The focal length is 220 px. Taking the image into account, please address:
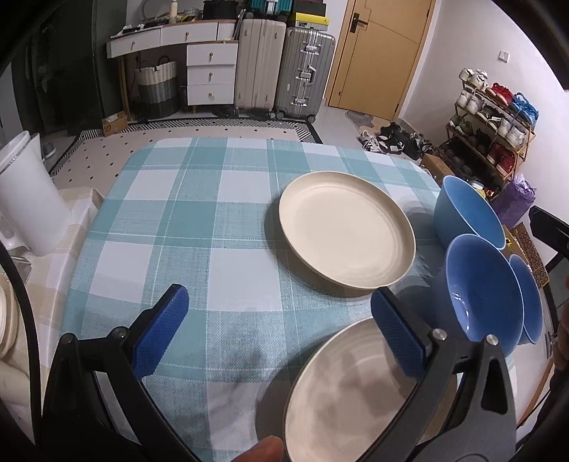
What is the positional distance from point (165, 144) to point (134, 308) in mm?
365

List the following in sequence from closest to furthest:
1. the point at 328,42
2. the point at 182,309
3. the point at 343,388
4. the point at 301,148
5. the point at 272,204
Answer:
the point at 182,309
the point at 343,388
the point at 272,204
the point at 301,148
the point at 328,42

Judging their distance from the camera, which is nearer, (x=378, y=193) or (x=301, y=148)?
(x=378, y=193)

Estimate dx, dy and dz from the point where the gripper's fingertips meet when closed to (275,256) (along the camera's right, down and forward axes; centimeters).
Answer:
(-0.6, 0.9, 15.0)

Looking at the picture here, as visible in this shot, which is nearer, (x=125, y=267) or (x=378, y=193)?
(x=125, y=267)

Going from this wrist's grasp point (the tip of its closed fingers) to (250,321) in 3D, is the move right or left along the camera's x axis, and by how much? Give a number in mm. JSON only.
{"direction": "left", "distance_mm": 32}

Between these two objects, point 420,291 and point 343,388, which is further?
point 420,291

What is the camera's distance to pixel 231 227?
0.301 meters

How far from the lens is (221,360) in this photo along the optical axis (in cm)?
18.5

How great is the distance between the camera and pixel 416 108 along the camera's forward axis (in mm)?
2256

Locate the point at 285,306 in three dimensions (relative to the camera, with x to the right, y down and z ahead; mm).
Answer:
(7, 96, 238)

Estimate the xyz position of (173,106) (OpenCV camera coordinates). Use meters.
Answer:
(-1.046, -1.148, 1.719)

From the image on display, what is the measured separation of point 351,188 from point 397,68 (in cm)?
286.1

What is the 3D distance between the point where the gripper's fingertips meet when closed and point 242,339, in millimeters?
122

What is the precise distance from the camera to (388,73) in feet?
6.664

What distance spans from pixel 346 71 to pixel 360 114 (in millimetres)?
681

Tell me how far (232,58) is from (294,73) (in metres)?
0.553

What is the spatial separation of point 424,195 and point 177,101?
2.225 metres

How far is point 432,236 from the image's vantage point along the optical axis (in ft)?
1.168

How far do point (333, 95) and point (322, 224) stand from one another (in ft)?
8.644

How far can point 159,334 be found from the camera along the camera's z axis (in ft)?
0.244

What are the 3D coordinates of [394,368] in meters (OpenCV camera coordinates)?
(0.137, 0.173, 0.187)

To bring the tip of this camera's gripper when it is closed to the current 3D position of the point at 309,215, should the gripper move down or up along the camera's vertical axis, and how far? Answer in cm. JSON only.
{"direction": "up", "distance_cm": 4.7}

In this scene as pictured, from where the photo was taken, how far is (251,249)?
28.2cm

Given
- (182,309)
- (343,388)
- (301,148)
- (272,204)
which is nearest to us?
(182,309)

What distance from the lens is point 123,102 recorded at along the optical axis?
1.462 meters

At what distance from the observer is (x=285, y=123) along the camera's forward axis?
6.020ft
